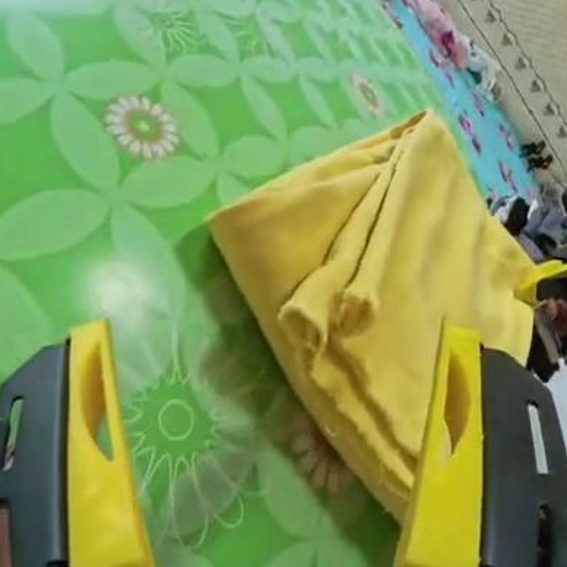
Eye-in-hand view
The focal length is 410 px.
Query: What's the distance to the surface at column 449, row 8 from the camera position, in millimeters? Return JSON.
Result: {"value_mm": 2131}
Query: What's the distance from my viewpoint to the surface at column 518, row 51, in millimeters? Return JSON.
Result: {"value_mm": 2129}
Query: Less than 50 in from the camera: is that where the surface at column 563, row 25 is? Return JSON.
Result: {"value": false}
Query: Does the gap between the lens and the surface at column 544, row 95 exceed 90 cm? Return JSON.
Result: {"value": true}
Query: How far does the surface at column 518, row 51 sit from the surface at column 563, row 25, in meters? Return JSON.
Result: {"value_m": 0.36}
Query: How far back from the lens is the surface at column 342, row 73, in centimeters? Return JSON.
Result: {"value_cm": 41}
